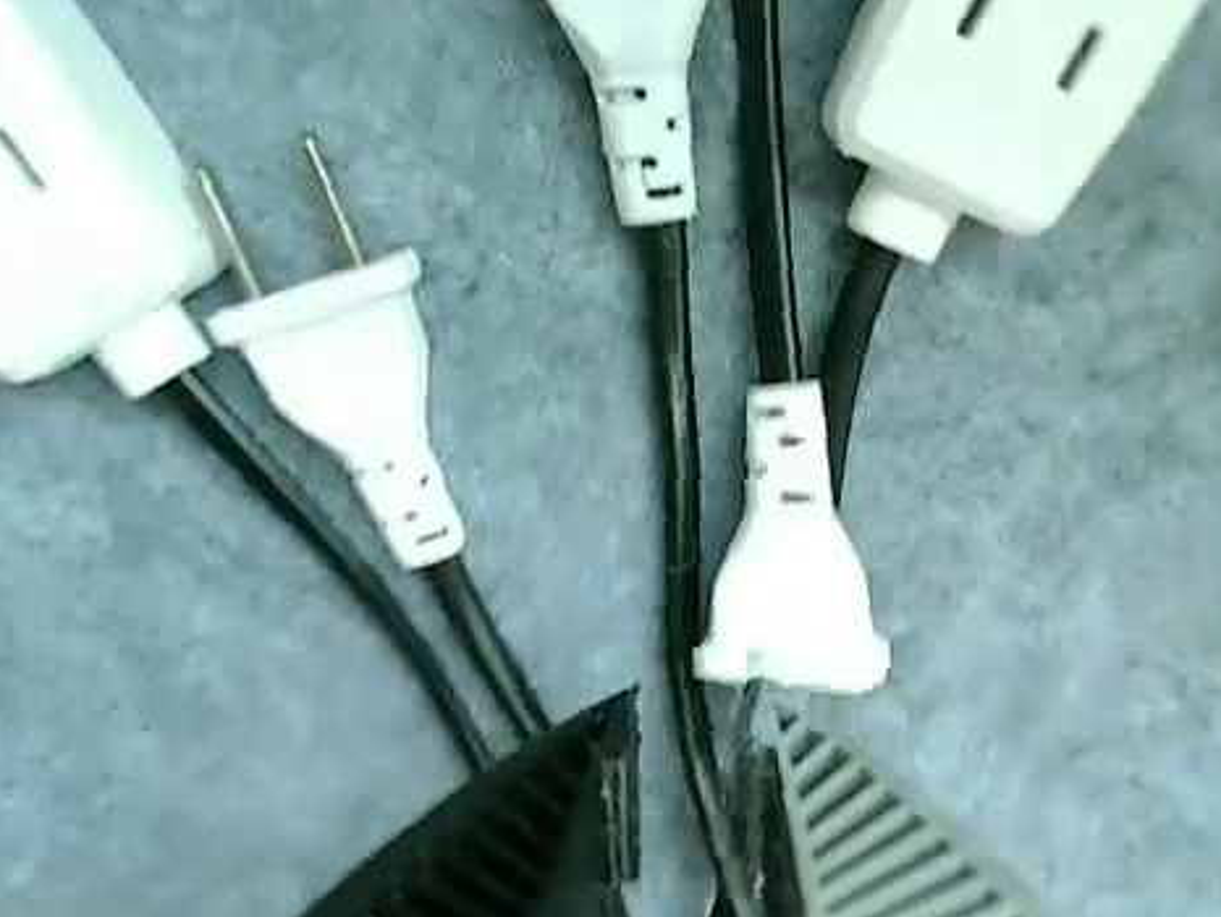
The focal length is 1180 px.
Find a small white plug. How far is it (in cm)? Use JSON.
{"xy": [789, 601], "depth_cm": 14.9}
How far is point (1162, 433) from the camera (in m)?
0.157
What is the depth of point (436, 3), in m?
0.136
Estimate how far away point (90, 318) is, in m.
0.131
